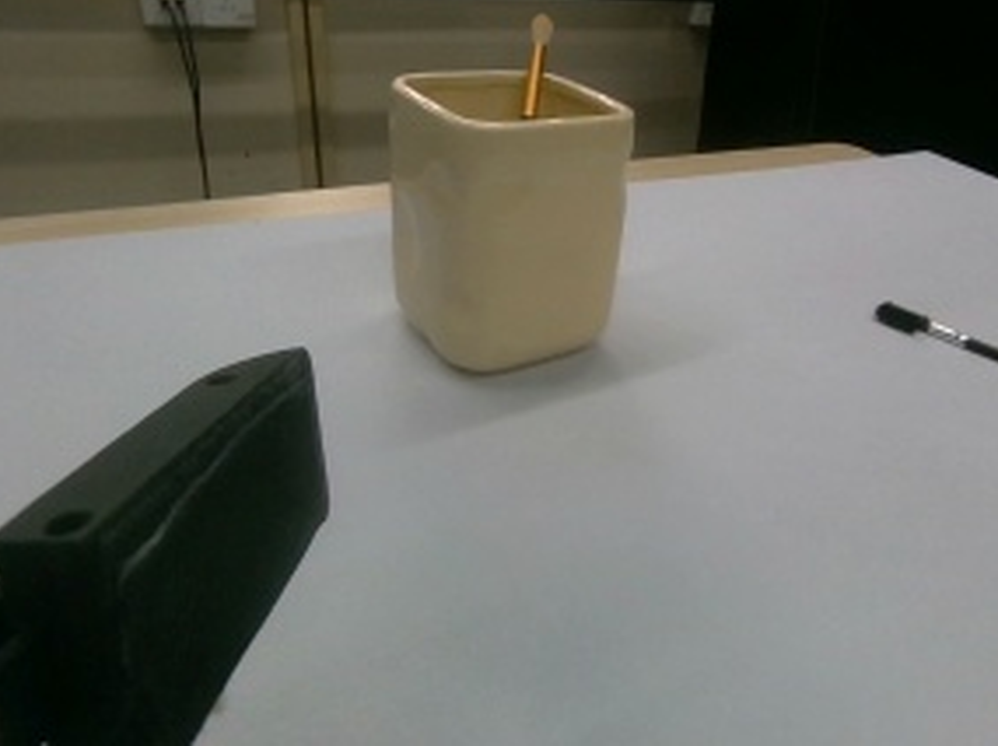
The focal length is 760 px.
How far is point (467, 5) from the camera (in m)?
1.54
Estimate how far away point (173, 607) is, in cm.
6.1
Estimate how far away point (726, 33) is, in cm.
145.7
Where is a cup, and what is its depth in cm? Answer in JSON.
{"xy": [506, 180], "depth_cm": 27.8}
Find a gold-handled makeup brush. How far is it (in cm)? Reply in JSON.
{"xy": [541, 19], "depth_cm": 34.5}
